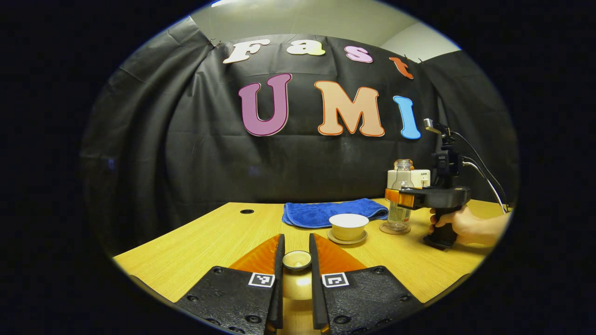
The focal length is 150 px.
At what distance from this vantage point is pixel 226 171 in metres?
0.641

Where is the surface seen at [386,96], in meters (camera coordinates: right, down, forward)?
(0.495, -0.480, 0.625)

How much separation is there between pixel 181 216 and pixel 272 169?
525 mm

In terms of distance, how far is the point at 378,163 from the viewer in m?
0.644

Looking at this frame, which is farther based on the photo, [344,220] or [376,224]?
[376,224]

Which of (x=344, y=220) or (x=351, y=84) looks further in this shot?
(x=351, y=84)

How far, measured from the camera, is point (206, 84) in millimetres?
567

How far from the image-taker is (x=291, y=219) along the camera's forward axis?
15.89 inches

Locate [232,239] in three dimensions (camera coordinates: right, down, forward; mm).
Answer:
(-153, 181, 291)

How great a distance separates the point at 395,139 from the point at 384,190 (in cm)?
30.3

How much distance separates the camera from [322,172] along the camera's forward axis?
2.128ft

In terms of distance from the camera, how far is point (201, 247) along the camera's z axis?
22.6 centimetres

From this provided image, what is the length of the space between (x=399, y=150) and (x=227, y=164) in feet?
2.827

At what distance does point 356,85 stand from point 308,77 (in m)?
0.258

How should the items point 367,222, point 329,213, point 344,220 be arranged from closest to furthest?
point 367,222 < point 344,220 < point 329,213

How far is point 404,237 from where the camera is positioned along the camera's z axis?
251mm

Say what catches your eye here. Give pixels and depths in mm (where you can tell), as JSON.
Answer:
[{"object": "teacup lid", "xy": [296, 259]}, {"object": "lidless teacup", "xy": [348, 226], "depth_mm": 271}]

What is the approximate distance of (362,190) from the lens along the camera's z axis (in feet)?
2.162
